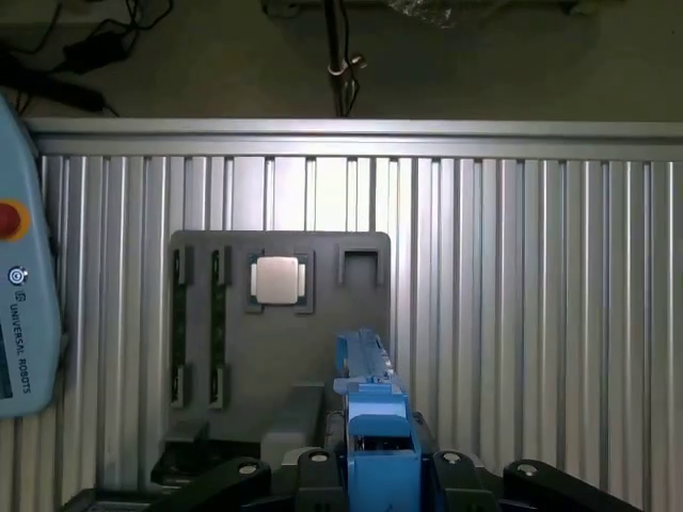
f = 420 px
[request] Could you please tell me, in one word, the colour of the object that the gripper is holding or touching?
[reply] Blue
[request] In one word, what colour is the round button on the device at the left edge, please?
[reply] Red
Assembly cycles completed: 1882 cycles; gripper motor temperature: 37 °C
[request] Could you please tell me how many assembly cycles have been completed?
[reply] 1882 assembly cycles have been completed.
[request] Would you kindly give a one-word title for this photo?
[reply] Workbench
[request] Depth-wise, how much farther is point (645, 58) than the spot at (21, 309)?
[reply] 33.4 in
